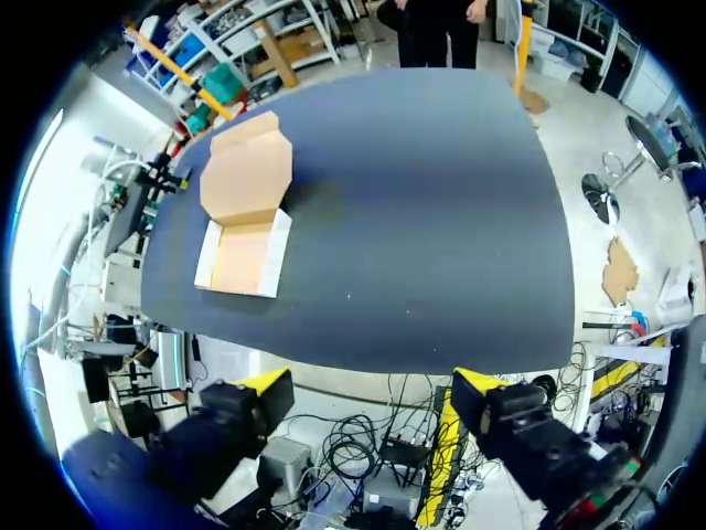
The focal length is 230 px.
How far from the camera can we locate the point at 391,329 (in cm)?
31.0

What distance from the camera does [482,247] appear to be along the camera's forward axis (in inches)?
11.73

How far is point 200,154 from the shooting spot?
1.868ft

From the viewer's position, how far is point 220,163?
1.128ft

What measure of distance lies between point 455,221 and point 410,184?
0.093m

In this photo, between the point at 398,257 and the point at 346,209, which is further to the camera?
the point at 346,209

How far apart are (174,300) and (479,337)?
683mm

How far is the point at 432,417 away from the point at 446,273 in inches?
33.07

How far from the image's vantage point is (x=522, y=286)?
274 millimetres

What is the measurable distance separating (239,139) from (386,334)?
1.397ft

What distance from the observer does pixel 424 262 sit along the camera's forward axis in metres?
0.315

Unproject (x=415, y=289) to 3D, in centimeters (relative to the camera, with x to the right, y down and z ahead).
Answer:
(6.3, 0.9, 31.2)

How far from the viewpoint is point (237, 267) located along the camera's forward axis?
39.5 centimetres

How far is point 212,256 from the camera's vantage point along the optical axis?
0.409m

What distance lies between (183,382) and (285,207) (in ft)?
6.012

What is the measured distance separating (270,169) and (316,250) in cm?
15.8

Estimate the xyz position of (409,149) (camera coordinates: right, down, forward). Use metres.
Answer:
(0.072, -0.235, 0.354)

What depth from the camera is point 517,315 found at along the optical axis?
0.270m

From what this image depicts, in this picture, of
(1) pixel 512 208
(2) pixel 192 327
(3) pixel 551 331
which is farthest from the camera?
(2) pixel 192 327

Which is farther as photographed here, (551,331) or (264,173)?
(264,173)

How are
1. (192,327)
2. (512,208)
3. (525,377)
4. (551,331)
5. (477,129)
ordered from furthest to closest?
1. (525,377)
2. (192,327)
3. (477,129)
4. (512,208)
5. (551,331)

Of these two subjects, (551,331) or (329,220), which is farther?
(329,220)

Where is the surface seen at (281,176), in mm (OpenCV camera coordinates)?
(-137, -168, 318)
